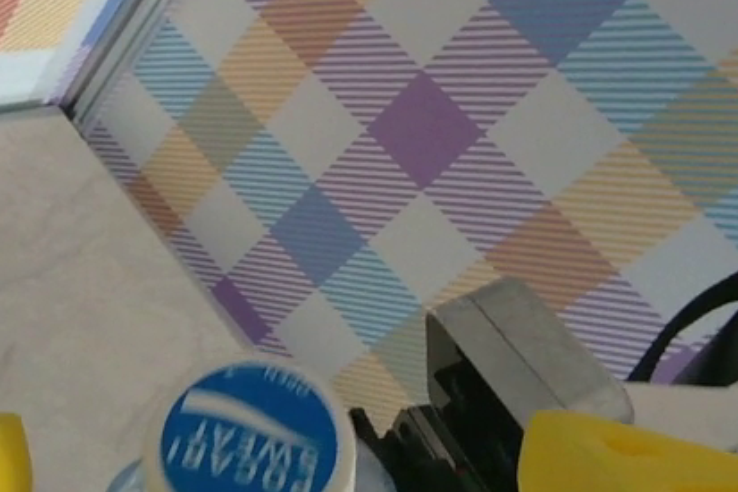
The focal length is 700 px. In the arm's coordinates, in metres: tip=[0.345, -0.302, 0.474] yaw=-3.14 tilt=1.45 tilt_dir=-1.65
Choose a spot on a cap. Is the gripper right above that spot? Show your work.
Cap: pixel (252, 458)
Where the gripper would land: (230, 485)
Offset right in the image ≈ 0.002 m
Offset up in the image ≈ 0.004 m
Image right, in the arm's axes = (cos(yaw), sin(yaw)) = (cos(-3.14), sin(-3.14)) = (-1.000, -0.002)
Image up, in the arm's axes = (-sin(yaw), cos(yaw)) = (0.002, -1.000)
Move = offset right × image right + offset up × image up = 0.002 × (-1.000, -0.002) + 0.004 × (0.002, -1.000) = (-0.002, -0.004) m
Goal = tip + move = (0.345, -0.302) + (-0.002, -0.004) = (0.343, -0.306) m
Distance to move = √((-0.002)² + (-0.004)²) = 0.004 m
Lined up (within 0.02 m)? 0.004 < 0.02, so yes
